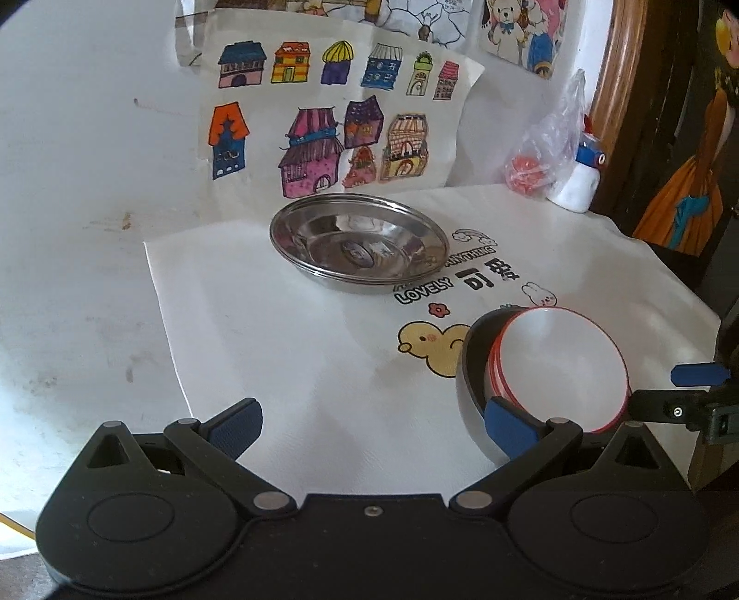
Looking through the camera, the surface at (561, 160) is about 50.2 cm away.
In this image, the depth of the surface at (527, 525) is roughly 4.8 cm.
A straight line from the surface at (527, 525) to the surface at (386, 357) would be 20.3 cm long.
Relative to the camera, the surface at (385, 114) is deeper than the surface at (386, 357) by 14.5 cm.
